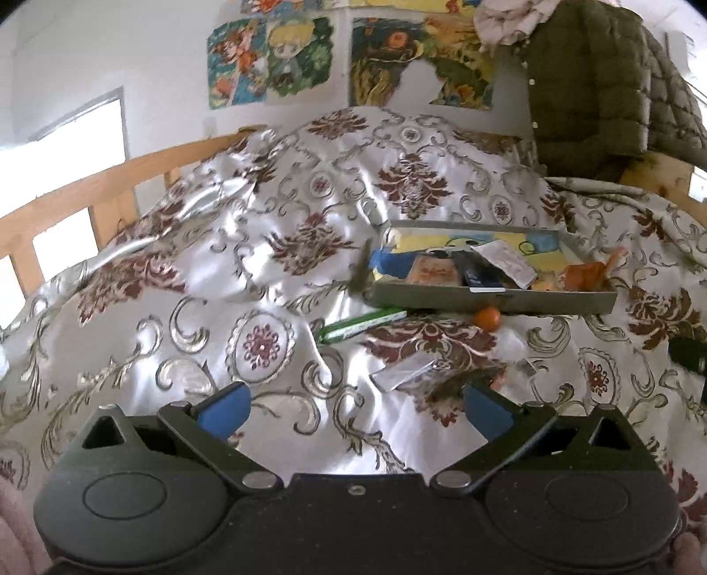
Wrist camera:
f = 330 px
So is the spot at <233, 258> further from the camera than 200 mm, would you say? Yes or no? yes
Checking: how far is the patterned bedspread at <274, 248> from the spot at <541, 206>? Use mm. 594 mm
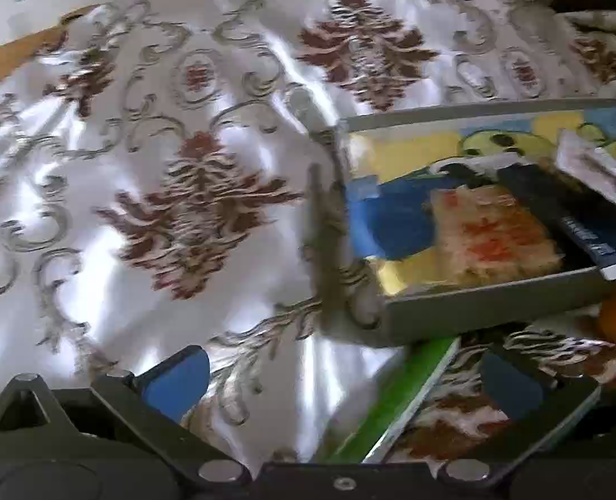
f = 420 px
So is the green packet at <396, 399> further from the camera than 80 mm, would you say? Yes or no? yes
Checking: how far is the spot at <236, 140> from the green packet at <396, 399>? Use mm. 290 mm
